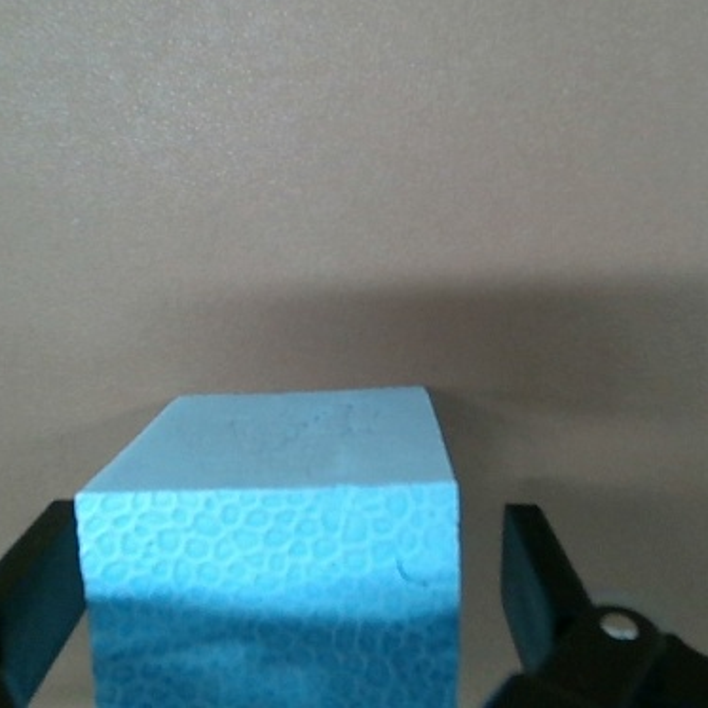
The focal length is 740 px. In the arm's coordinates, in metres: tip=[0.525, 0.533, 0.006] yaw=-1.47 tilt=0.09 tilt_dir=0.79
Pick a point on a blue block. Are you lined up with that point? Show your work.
Blue block: at (274, 558)
Going straight down, the gripper lands at: (303, 522)
Error right in the image ≈ 0.002 m
Error up in the image ≈ 0.016 m, after correcting for the viewing angle (in raw pixels, the point is below the landing spot)
Image right, in the arm's axes = (cos(yaw), sin(yaw)) = (cos(-1.47), sin(-1.47)) = (0.101, -0.995)
Image up, in the arm's axes = (-sin(yaw), cos(yaw)) = (0.995, 0.101)
Move = error right * image right + error up * image up = 0.002 * (0.101, -0.995) + 0.016 * (0.995, 0.101) = (0.016, 0.000) m
New position = tip + move = (0.525, 0.533) + (0.016, 0.000) = (0.541, 0.533) m
Length of the move = sqrt(0.016^2 + 0.000^2) = 0.016 m
Lined up (within 0.02 m)? 0.016 < 0.02, so yes
